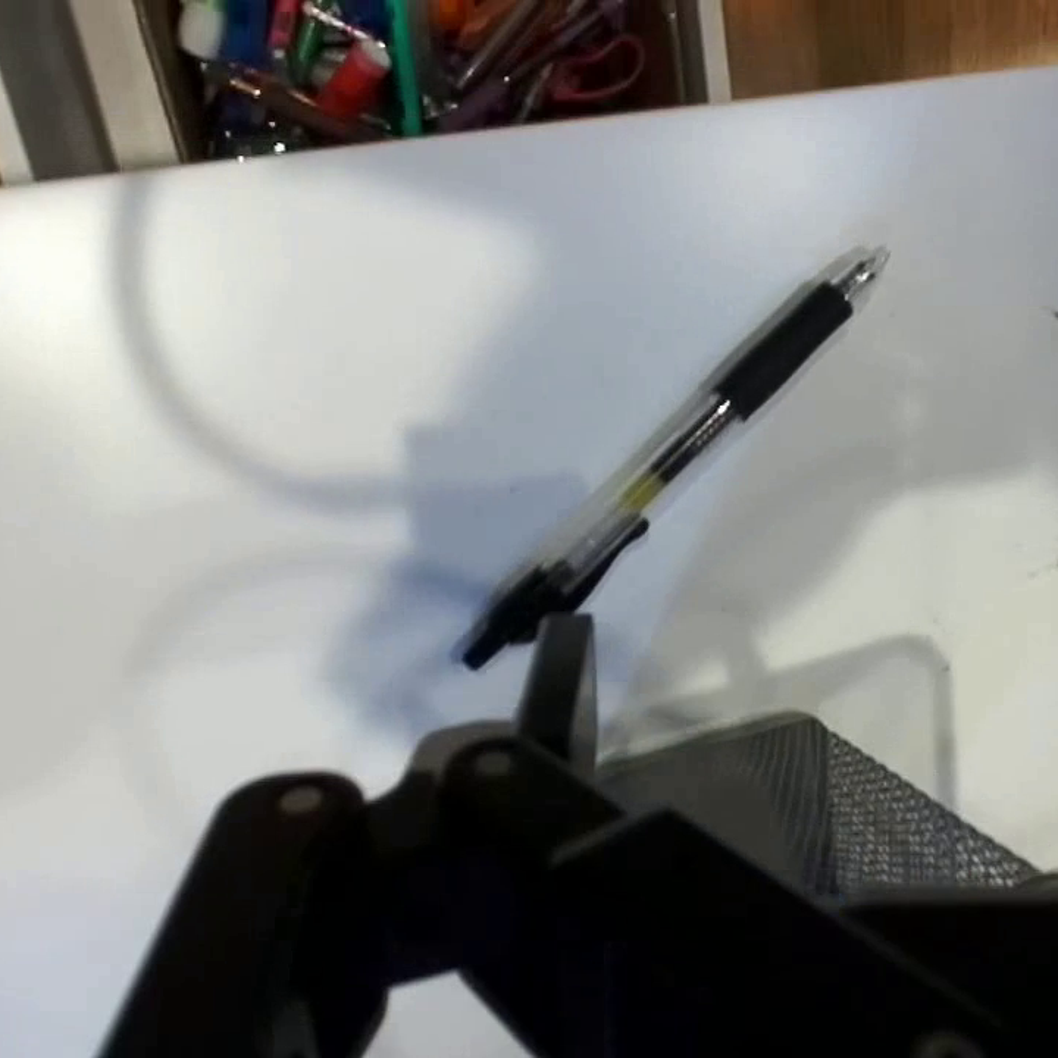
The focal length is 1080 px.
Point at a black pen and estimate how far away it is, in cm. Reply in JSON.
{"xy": [547, 589], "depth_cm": 26.0}
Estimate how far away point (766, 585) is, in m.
0.287
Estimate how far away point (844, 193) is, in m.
0.262
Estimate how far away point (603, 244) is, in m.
0.247
